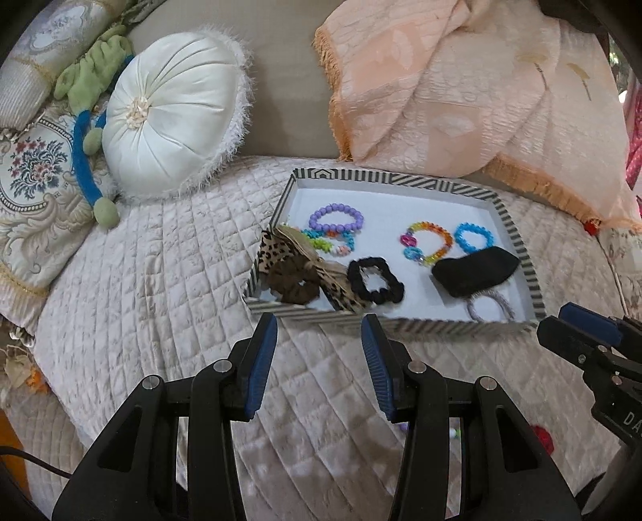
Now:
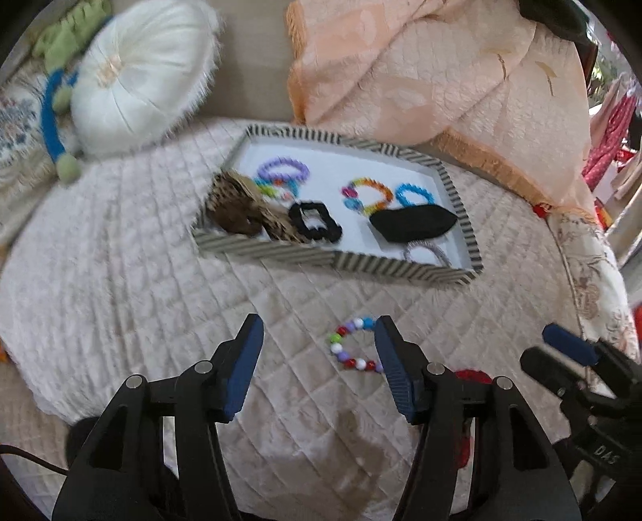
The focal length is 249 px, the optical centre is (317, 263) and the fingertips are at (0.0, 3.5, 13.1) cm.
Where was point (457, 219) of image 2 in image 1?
[518, 261]
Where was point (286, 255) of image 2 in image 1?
[347, 322]
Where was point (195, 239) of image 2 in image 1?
[247, 304]
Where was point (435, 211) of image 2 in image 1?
[498, 255]
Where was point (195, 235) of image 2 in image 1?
[248, 302]
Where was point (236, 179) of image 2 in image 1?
[287, 236]
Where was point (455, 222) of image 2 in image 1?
[517, 265]
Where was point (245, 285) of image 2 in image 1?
[304, 354]
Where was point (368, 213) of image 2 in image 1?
[430, 264]
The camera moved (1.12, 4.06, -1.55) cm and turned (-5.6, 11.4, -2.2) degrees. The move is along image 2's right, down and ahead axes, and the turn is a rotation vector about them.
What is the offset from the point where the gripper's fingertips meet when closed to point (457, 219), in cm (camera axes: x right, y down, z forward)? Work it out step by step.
Match in image 1: (518, 261)
Lens distortion: too large to triangulate
Depth by eye ≈ 28.2 cm
Right of the camera ≈ 18.1 cm
Down from the camera ≈ -5.7 cm
From the fingertips = (right, down, depth) - fingertips = (18.1, -5.7, 28.2) - (0.0, 3.5, 13.1) = (18.1, -9.2, 15.1) cm
If I closed now, would that point be between the fingertips? no
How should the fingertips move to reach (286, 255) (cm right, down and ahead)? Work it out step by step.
Match in image 1: (347, 322)
Lens distortion: small
Without the rotation = (347, 322) rotated by (5.6, -11.4, 2.2) degrees = (295, 297)
Shift in y = 297 - 255 = 42 px
Pixels from centre = 297 - 263 = 34 px
Depth = (focal length · move down - pixels from centre · move ahead) / shift = (249 · 4.06 - 34 · (-1.55)) / 42 = (1010.94 - (-52.7)) / 42 = 1063.64 / 42 = 25.3 cm
Right of the camera = (x - centre x) · depth / focal length = (286 - 317) · 25.3 / 249 = -3.1 cm
Down from the camera = (y - centre y) · depth / focal length = (255 - 263) · 25.3 / 249 = -0.8 cm
From the fingertips = (right, down, depth) - fingertips = (-3.1, -0.8, 25.3) - (0.0, 3.5, 13.1) = (-3.1, -4.3, 12.2) cm
If I closed now, would that point be between the fingertips? no
